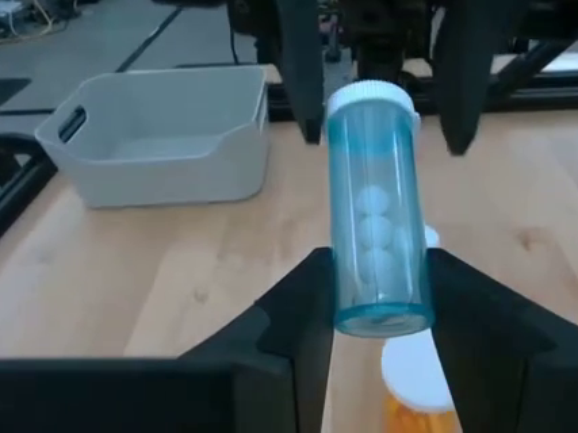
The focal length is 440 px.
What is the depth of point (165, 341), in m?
0.301
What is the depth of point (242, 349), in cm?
6.0
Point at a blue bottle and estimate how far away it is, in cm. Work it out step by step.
Pixel: (372, 119)
Endpoints: (331, 211), (420, 207)
Apparent size = √((420 − 331)² + (211 − 207)²) = 89 px
True size ≈ 2.1 cm
Distance from the camera = focal length × true size / apparent size = 440 × 2.1 / 89 = 10.4 cm
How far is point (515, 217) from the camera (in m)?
0.387
